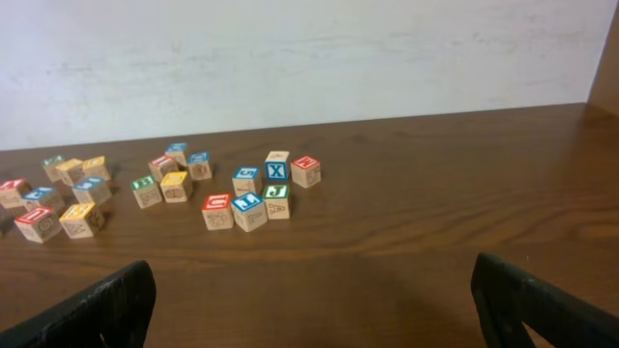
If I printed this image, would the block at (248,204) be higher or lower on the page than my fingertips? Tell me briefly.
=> In the image, the block at (248,204) appears higher than the fingertips.
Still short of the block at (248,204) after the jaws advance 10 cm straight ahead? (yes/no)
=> yes
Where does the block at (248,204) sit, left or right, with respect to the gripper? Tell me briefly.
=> That's left.
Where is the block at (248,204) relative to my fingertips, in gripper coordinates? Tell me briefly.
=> You'd move 6.9 cm left, 11.2 cm down and 24.0 cm forward.
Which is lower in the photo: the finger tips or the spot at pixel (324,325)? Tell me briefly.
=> The spot at pixel (324,325) is lower in the photo.
